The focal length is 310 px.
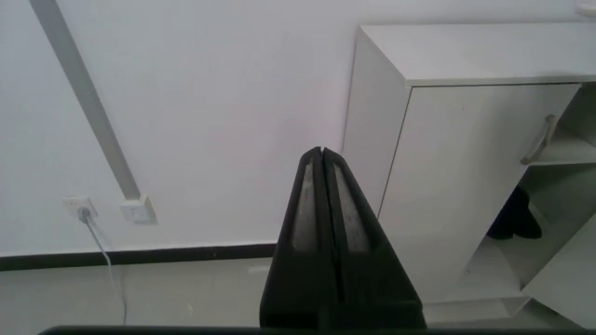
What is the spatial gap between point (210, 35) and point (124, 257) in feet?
2.412

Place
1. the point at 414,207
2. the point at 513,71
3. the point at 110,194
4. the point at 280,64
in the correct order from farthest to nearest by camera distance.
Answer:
the point at 110,194, the point at 280,64, the point at 414,207, the point at 513,71

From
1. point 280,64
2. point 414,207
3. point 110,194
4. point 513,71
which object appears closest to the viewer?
point 513,71

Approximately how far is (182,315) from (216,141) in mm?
514

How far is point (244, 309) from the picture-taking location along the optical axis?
0.867 meters

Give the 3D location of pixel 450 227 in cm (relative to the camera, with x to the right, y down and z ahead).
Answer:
(27.5, 10.0, 54.6)

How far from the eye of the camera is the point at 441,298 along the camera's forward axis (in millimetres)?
758

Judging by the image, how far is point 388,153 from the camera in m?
0.434

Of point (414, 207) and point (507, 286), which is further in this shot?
point (507, 286)

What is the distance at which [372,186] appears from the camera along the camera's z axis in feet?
1.675

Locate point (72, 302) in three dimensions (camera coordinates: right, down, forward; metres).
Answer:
(-0.640, 0.375, 0.874)

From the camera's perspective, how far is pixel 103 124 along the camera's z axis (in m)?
0.638

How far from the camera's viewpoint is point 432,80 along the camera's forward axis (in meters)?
0.351

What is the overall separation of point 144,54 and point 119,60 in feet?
0.161

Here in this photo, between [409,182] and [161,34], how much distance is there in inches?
19.36

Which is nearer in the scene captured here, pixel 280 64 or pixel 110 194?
pixel 280 64

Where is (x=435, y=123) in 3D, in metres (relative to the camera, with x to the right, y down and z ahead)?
(0.176, -0.061, 0.387)

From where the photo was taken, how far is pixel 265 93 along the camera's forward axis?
0.631m

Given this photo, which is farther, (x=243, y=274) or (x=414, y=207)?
(x=243, y=274)

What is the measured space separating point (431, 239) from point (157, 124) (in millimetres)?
599

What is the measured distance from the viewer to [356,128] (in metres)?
0.599

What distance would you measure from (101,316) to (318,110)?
0.816 metres

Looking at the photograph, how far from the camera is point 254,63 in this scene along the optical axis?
59.1 centimetres
